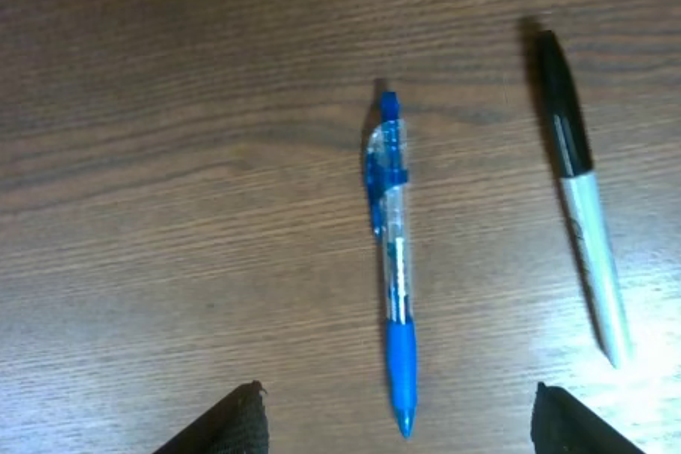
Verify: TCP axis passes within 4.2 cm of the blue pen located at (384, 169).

Yes

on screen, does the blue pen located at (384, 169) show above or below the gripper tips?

Above

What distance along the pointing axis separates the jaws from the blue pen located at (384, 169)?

10.3 cm

